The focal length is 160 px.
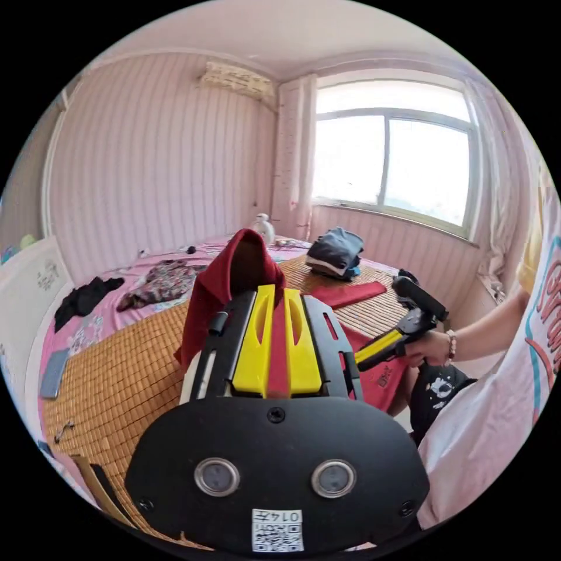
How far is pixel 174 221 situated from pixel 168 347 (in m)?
1.578

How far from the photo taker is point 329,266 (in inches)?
33.84

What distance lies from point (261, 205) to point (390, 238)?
179.7 centimetres

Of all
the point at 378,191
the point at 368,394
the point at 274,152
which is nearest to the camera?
the point at 368,394

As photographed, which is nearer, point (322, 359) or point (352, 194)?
point (322, 359)

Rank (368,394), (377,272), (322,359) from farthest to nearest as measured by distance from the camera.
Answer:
1. (377,272)
2. (368,394)
3. (322,359)

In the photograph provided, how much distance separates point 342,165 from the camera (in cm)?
170.7

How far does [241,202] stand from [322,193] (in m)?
1.112

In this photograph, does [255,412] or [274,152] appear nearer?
[255,412]

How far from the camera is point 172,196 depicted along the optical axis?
136.5cm

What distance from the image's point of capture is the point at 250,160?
1.819 metres

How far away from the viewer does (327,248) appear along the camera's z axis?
880 mm

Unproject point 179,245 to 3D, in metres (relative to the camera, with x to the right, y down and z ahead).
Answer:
(-1.194, -0.464, 1.639)

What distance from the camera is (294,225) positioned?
2.170 metres

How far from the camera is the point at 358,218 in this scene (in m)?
1.732

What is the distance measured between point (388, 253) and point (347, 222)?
0.608 meters

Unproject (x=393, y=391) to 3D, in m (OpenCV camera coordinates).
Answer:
(0.336, 0.322, 0.371)

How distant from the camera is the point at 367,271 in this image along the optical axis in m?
1.115

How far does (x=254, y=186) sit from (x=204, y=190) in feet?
2.402

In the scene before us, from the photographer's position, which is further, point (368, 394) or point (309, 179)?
point (309, 179)

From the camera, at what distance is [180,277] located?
89.9 cm

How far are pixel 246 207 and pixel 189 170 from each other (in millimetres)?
918

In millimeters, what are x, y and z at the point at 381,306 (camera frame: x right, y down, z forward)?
(504, 107, 750)
